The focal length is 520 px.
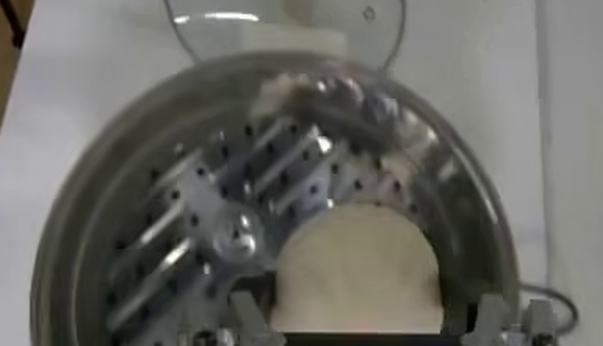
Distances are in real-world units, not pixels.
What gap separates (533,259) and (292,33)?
389 millimetres

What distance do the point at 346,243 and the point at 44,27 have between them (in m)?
0.464

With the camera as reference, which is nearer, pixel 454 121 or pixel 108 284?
pixel 108 284

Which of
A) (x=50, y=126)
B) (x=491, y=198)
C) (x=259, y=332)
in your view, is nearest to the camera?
(x=259, y=332)

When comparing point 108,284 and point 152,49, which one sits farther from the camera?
point 152,49

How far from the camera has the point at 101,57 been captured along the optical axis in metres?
0.551

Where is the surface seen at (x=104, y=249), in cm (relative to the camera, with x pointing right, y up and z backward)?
(-13.0, -5.1, -35.2)

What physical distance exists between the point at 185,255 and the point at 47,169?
22.3 centimetres

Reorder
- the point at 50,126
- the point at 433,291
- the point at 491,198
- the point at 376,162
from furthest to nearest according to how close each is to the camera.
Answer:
1. the point at 50,126
2. the point at 376,162
3. the point at 491,198
4. the point at 433,291

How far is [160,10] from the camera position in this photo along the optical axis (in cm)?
57.3

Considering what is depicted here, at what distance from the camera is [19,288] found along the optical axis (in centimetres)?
48.7

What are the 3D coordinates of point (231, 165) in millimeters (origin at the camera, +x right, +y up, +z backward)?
(-52, 6, -390)

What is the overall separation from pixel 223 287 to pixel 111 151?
0.414 ft

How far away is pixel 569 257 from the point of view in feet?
1.845

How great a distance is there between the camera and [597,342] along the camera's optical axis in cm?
50.3

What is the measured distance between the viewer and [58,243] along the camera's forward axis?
0.993 feet

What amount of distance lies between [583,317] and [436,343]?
456mm

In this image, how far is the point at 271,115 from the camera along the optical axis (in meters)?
0.379

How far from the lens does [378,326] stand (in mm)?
223

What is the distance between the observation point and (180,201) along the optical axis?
0.383 m

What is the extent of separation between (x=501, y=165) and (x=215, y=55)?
0.351 m

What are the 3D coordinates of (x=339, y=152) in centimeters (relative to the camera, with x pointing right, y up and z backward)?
(2.9, 1.5, -39.4)

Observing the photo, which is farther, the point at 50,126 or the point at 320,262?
the point at 50,126
